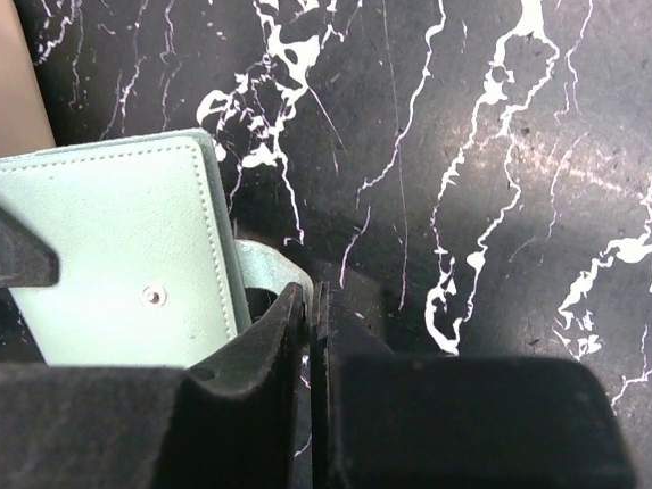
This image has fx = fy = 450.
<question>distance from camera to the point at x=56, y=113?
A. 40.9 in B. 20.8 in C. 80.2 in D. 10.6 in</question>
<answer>D</answer>
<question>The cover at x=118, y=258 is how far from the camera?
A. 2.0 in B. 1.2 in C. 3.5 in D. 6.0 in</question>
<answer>D</answer>
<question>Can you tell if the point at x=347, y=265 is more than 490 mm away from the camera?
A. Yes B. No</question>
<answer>B</answer>
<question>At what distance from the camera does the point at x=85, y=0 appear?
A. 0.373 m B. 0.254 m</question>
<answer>B</answer>
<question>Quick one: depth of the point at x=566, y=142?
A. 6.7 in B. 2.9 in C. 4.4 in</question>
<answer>A</answer>
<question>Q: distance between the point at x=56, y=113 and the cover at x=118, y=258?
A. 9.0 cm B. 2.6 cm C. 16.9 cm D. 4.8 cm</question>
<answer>C</answer>
